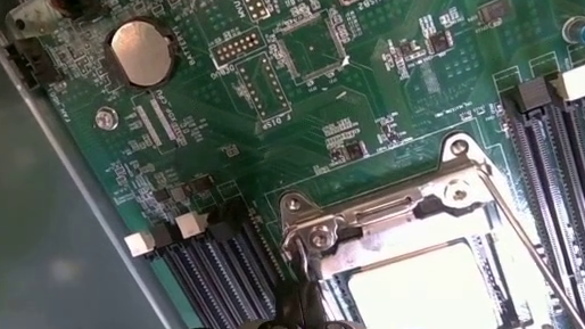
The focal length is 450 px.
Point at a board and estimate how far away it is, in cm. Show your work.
Position in the image: (335, 99)
Edge pixels: (54, 62), (582, 62)
Size in pixels = 582 - 54 = 528 px
True size ≈ 16.2 cm
Distance = focal length · true size / size in pixels = 450 · 16.2 / 528 = 13.8 cm
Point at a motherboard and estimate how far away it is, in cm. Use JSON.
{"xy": [269, 63], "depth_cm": 13.9}
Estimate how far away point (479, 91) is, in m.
0.132
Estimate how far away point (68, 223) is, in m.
0.146
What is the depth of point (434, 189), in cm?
13.9
